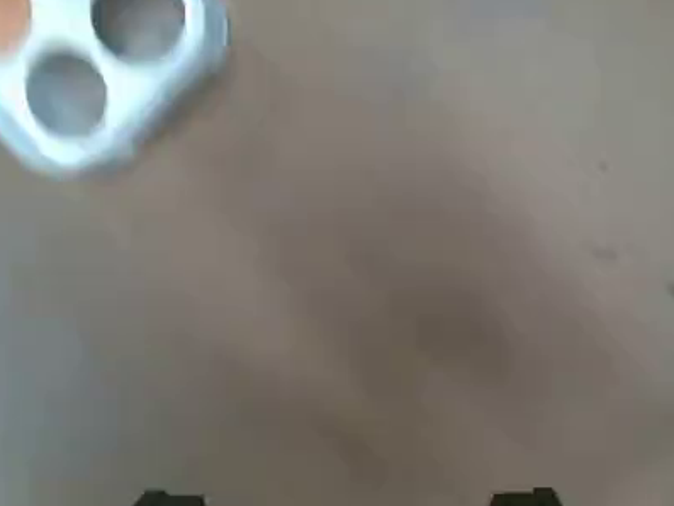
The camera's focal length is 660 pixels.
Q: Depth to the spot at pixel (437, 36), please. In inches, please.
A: 11.0
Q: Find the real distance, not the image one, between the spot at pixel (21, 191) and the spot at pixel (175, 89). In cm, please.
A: 10.1
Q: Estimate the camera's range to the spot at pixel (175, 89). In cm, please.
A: 28.8
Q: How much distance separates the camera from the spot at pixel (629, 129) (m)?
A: 0.268
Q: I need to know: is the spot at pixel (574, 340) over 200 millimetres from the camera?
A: Yep
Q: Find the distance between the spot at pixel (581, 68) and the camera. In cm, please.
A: 26.8
